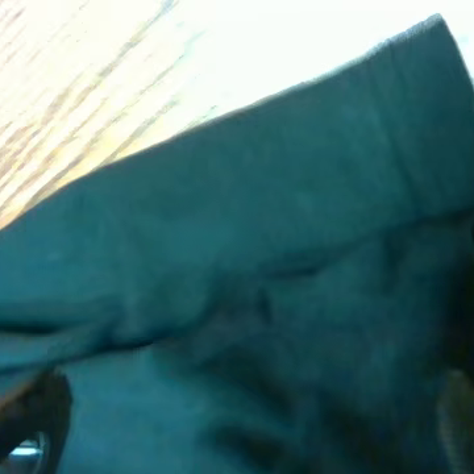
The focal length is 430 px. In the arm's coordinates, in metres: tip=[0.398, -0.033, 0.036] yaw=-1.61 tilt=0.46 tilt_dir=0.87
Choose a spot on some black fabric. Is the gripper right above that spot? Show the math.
Black fabric: pixel (253, 283)
Where the gripper would land: (303, 328)
Error right in the image ≈ -0.016 m
Error up in the image ≈ 0.012 m
Image right, in the arm's axes = (cos(yaw), sin(yaw)) = (cos(-1.61), sin(-1.61)) = (-0.039, -0.999)
Image up, in the arm's axes = (-sin(yaw), cos(yaw)) = (0.999, -0.039)
Move = error right × image right + error up × image up = -0.016 × (-0.039, -0.999) + 0.012 × (0.999, -0.039) = (0.013, 0.016) m
Target = tip + move = (0.398, -0.033) + (0.013, 0.016) = (0.411, -0.017) m
Distance to move = √(0.013² + 0.016²) = 0.021 m
Lined up (within 0.02 m)? 0.021 ≥ 0.02, so no
